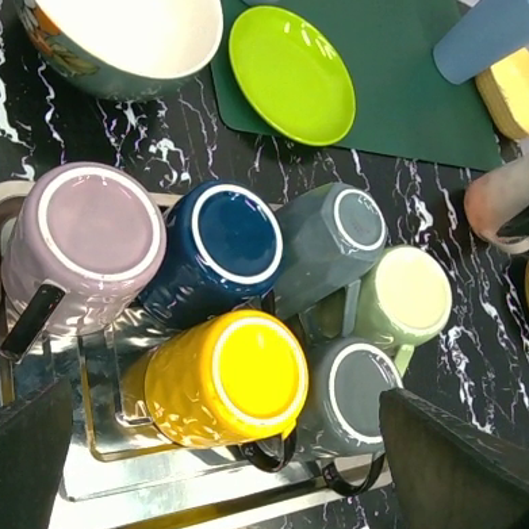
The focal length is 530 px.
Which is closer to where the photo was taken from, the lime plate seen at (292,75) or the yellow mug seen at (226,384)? the yellow mug
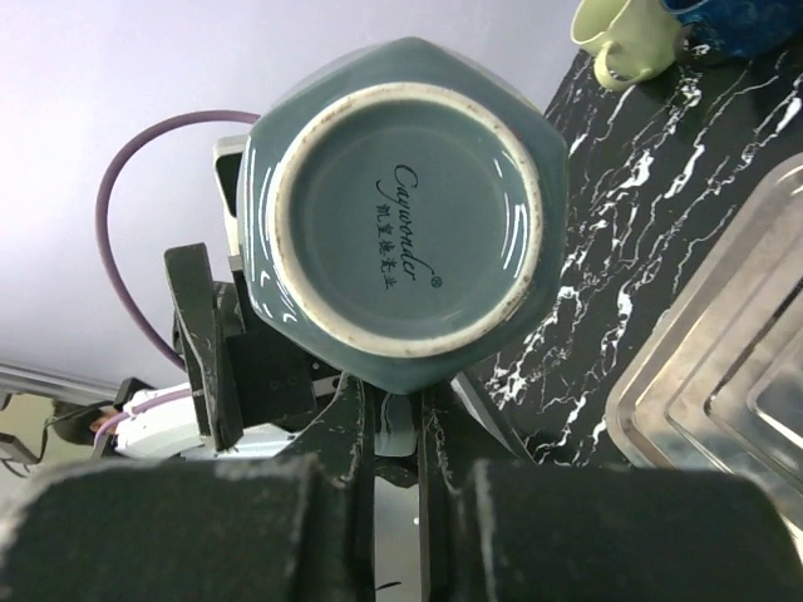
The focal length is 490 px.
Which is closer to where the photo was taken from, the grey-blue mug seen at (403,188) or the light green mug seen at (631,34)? the grey-blue mug
